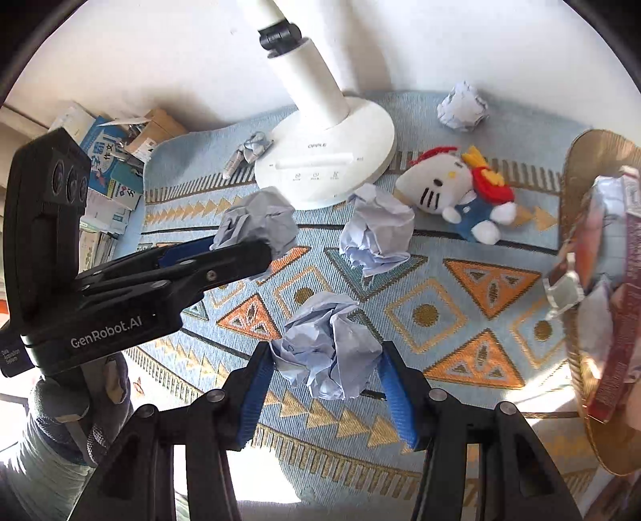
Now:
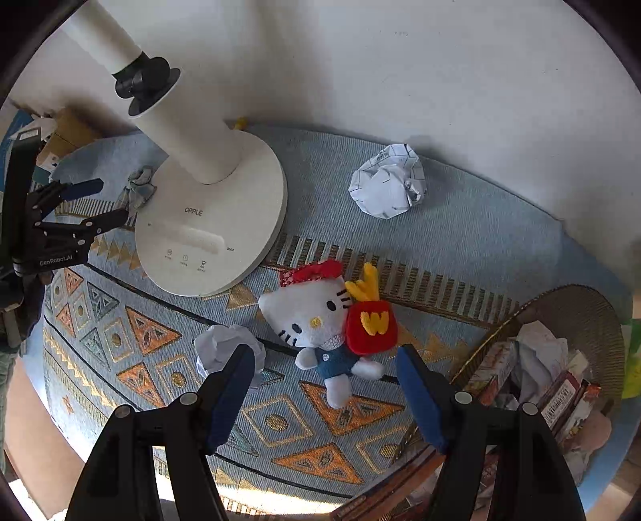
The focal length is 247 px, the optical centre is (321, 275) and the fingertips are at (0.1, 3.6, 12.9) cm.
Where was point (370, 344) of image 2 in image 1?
[497, 192]
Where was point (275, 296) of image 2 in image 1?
[410, 172]
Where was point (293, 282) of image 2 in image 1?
[423, 159]
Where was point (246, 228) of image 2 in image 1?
[370, 146]
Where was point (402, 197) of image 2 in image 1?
[477, 105]
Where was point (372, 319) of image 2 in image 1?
[491, 174]
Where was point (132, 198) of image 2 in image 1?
[248, 154]
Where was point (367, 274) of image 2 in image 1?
[473, 150]
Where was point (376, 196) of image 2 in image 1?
[459, 110]
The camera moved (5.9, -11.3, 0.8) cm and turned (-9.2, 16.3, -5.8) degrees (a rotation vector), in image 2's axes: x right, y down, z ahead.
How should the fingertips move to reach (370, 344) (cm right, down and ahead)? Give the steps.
In image 1: (497, 192)
Lens distortion: too large to triangulate
Estimated depth ≈ 15.2 cm
Right of the camera ≈ 3.2 cm
Down from the camera ≈ 4.4 cm
Offset = (right, down, depth) - fingertips = (3.2, 4.4, 15.2) - (0.1, 3.6, 12.9) = (3.1, 0.8, 2.3) cm
Is that point where the fingertips would close? no
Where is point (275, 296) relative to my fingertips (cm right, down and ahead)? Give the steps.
In image 1: (410, 172)
Lens distortion: large, but it mostly cancels out here
Without the rotation = (410, 172) rotated by (9.2, -16.3, 5.8) degrees = (352, 137)
Parallax in y = 137 - 296 = -159 px
Pixels from centre = 137 - 275 = -138 px
Depth = (focal length · move down - pixels from centre · move ahead) / parallax = (247 · (-11.3) - (-138) · 0.8) / (-159) = (-2791.1 - (-110.4)) / (-159) = -2680.7 / (-159) = 16.9 cm
Right of the camera = (x - centre x) · depth / focal length = (275 - 321) · 16.9 / 247 = -3.1 cm
Down from the camera = (y - centre y) · depth / focal length = (296 - 275) · 16.9 / 247 = 1.4 cm
Offset = (right, down, depth) - fingertips = (-3.1, 1.4, 16.9) - (0.1, 3.6, 12.9) = (-3.2, -2.2, 4.0) cm
Is that point where the fingertips would close? no
